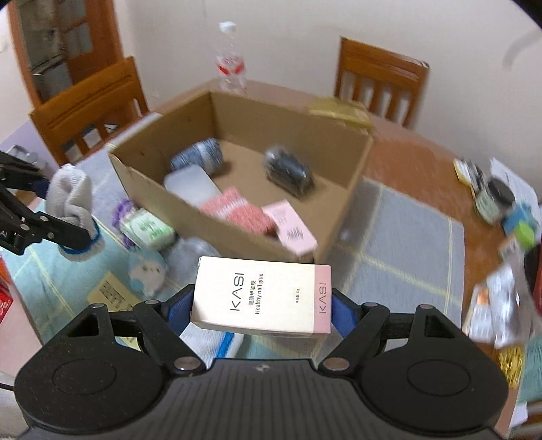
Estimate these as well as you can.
Depth-wise, which is further back, the spot at pixel (236, 297) or the spot at pixel (383, 254)? the spot at pixel (383, 254)
I want to know how far the spot at pixel (323, 99) is from the spot at pixel (236, 297). 48.1 cm
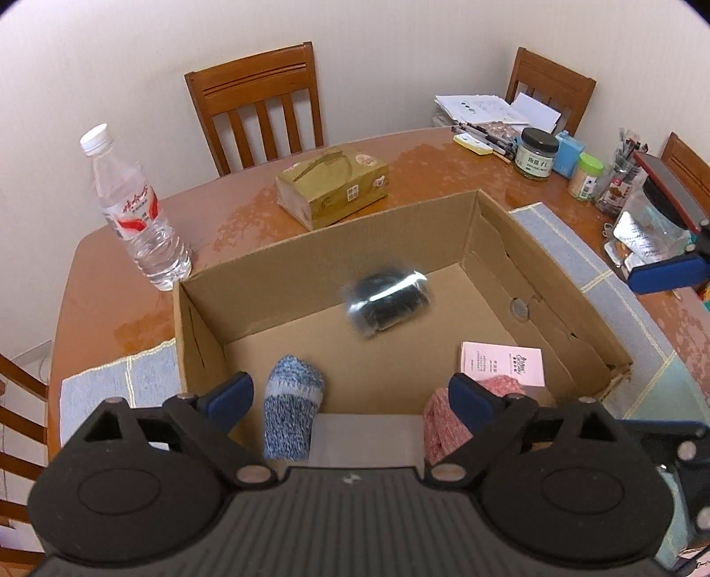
Depth-wise, which is further back, the spot at pixel (184, 93) or the spot at pixel (435, 64)? the spot at pixel (435, 64)
I want to know how far the spot at pixel (431, 365) is from the spot at pixel (184, 93). 96.8 cm
